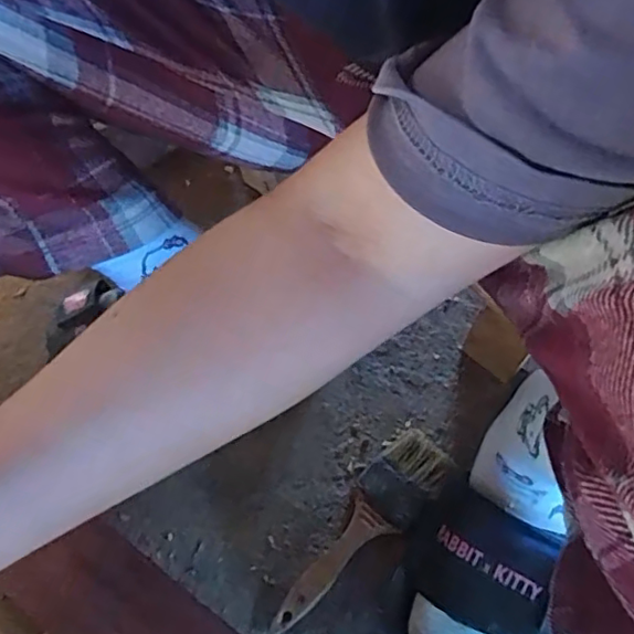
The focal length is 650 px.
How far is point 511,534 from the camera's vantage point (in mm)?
417

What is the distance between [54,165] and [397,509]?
35.1 cm

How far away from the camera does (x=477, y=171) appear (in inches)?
7.11

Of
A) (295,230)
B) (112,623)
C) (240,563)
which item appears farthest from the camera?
(240,563)

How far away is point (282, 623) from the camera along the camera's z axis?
483 mm

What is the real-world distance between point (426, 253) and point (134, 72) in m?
0.252

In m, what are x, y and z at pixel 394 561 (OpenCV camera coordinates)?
(0.061, 0.192, 0.503)

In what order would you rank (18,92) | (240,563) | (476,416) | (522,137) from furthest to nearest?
(476,416)
(240,563)
(18,92)
(522,137)

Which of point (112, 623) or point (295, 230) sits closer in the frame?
point (295, 230)

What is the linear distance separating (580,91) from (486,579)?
1.195ft

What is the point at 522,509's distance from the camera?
0.437 metres

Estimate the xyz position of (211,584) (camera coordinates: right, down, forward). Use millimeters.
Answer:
(-82, 208, 502)

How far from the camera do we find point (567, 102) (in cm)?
16.0

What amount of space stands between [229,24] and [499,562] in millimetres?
367

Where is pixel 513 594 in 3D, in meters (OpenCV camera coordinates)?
(0.128, 0.181, 0.415)

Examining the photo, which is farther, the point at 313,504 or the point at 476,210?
the point at 313,504

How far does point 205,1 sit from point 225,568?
0.399 m

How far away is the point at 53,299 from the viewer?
1.995 ft

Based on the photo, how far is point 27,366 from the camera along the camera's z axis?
58.5cm

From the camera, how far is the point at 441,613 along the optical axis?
0.440 m

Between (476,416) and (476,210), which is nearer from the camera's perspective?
(476,210)

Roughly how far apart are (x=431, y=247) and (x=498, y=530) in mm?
277

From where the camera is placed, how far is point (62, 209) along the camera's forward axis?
0.412 m
